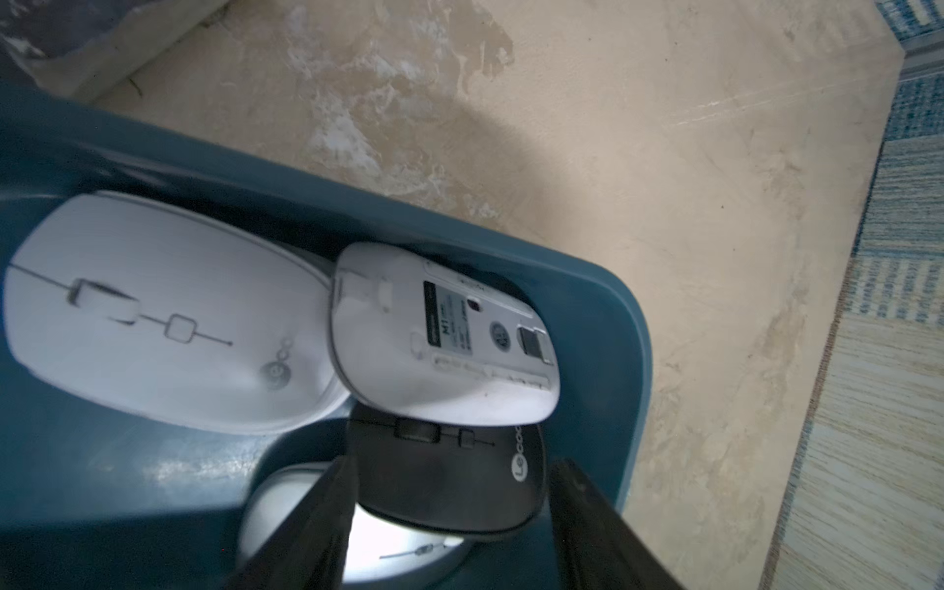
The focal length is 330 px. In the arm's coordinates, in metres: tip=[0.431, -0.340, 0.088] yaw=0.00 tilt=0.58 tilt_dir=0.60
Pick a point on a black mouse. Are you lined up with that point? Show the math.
Black mouse: at (444, 481)
Going straight down, the gripper lands at: (421, 425)
Offset right in the picture ≈ 0.005 m
Offset up in the picture ≈ -0.019 m
Picture right, in the arm's axes = (cos(yaw), sin(yaw)) = (cos(0.00), sin(0.00)) = (1.000, 0.000)
Picture up, in the arm's axes = (-sin(yaw), cos(yaw)) = (0.000, 1.000)
Move = offset right * picture right + offset up * picture up = 0.005 * (1.000, 0.000) + (-0.019) * (0.000, 1.000) = (0.005, -0.019) m
Target = tip + move = (0.431, -0.340) + (0.005, -0.019) = (0.436, -0.359) m
Distance to move = sqrt(0.005^2 + (-0.019)^2) = 0.01965 m
Lined up (within 0.02 m)? 0.01965 < 0.02, so yes
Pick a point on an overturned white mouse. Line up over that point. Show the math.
Overturned white mouse: at (439, 331)
Going straight down, the gripper lands at: (421, 425)
Offset right in the picture ≈ 0.004 m
Offset up in the picture ≈ 0.034 m
Picture right, in the arm's axes = (cos(yaw), sin(yaw)) = (cos(0.00), sin(0.00)) = (1.000, 0.000)
Picture up, in the arm's axes = (-sin(yaw), cos(yaw)) = (0.000, 1.000)
Move = offset right * picture right + offset up * picture up = 0.004 * (1.000, 0.000) + 0.034 * (0.000, 1.000) = (0.004, 0.034) m
Target = tip + move = (0.431, -0.340) + (0.004, 0.034) = (0.435, -0.306) m
Distance to move = sqrt(0.004^2 + 0.034^2) = 0.034 m
Already lined up (within 0.02 m)? 0.034 >= 0.02, so no
